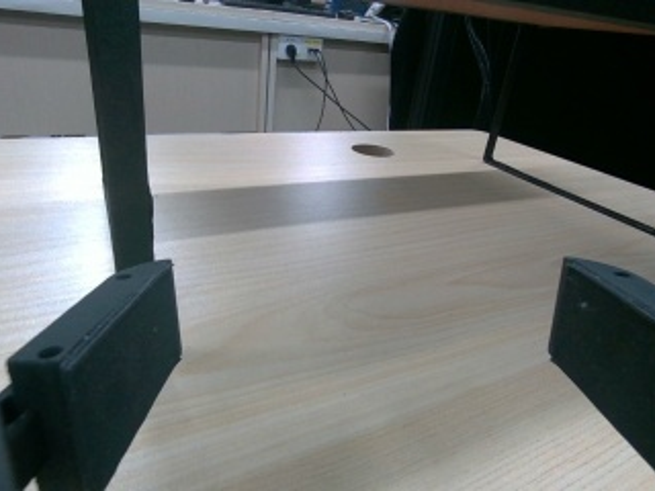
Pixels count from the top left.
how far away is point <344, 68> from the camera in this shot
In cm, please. 144 centimeters
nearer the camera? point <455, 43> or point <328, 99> point <455, 43>
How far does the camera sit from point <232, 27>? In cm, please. 124 centimeters
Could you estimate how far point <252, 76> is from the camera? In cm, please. 133 centimeters
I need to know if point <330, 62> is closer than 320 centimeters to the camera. yes
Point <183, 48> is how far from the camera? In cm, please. 123 centimeters
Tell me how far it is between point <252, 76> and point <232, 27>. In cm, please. 15 centimeters
